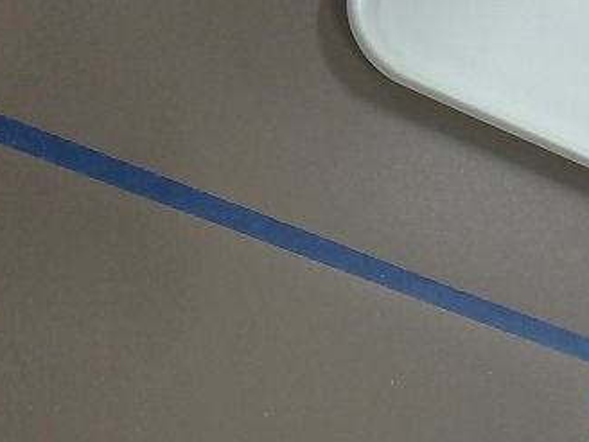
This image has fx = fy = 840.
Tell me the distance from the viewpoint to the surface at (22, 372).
About 28.8cm.

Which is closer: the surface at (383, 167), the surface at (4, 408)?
It's the surface at (4, 408).

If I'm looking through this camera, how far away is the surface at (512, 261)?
About 34.5cm.

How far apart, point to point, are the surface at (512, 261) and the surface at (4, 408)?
I'd say 20.4cm.

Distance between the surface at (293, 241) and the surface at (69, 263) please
My estimate is 8.2cm.

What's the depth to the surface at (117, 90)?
I'd say 31.8cm.

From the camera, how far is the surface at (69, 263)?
Roughly 30.0cm from the viewpoint.

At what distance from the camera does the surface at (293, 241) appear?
Somewhere near 32.2cm.

